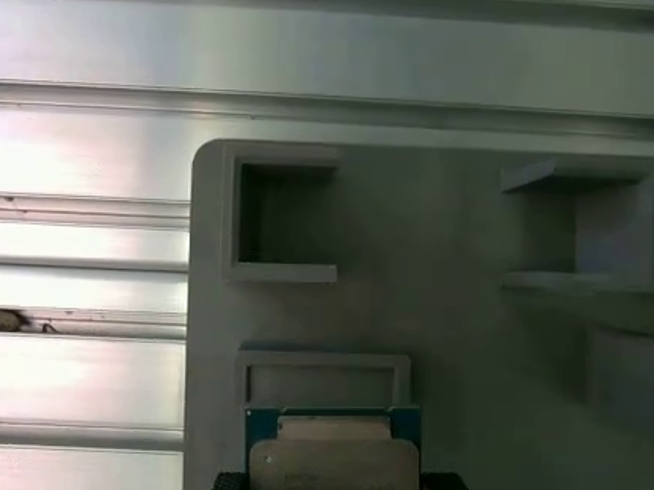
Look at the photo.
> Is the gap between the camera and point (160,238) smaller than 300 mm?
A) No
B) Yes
B
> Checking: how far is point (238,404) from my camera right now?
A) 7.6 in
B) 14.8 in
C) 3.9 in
A
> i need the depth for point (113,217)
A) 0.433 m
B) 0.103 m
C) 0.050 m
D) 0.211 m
D
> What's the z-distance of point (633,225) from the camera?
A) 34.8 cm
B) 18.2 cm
B
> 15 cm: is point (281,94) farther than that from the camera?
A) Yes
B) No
A
